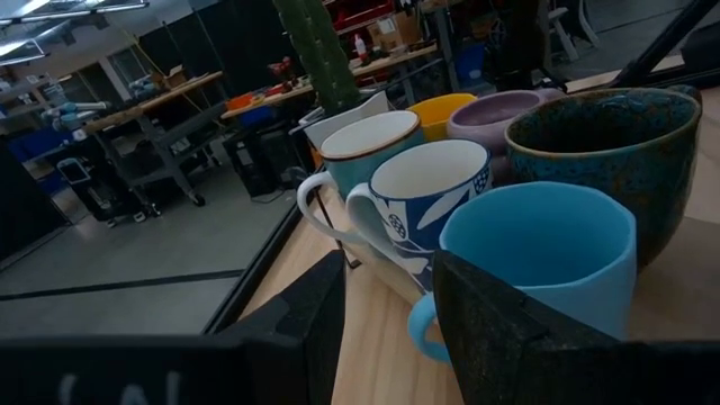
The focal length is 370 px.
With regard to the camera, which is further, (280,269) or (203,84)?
(203,84)

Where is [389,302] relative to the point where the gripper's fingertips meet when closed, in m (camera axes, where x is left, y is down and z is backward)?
(-0.017, 0.078, -0.257)

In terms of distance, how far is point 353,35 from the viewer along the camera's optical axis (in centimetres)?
282.0

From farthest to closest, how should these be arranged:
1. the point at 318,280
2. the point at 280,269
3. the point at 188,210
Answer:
the point at 188,210
the point at 280,269
the point at 318,280

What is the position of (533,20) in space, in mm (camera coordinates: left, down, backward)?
(-233, -252, -491)

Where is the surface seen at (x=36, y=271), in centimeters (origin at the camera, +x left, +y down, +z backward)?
(287.5, 58.1, -317.6)

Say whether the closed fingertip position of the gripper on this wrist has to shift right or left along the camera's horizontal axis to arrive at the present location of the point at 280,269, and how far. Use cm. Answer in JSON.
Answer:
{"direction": "left", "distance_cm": 11.8}

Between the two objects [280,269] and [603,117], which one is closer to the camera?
[603,117]

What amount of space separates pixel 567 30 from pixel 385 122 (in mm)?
2553

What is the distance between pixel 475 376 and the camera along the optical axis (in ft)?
0.255

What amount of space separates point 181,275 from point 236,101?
1.531 m

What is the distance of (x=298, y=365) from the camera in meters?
0.054

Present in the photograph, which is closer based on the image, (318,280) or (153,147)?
(318,280)

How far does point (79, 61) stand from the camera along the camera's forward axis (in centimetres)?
447.2

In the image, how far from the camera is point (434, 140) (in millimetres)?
343

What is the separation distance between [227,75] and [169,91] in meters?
0.614

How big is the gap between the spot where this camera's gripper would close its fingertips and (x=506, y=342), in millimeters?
48

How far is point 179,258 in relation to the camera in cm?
247.7

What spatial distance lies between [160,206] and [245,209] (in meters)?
1.258

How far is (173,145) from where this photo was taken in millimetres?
3492

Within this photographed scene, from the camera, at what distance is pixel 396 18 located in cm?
242.6

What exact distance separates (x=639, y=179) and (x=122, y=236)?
384.1 centimetres

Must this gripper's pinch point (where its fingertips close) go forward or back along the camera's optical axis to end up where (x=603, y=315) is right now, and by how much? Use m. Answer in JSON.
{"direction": "forward", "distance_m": 0.033}

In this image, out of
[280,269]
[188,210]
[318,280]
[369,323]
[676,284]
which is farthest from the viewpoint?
[188,210]

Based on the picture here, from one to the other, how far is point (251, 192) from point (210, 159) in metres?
1.284

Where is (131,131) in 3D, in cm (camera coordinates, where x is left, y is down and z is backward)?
(218.5, -70.5, -340.6)

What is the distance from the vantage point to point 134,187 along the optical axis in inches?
127.95
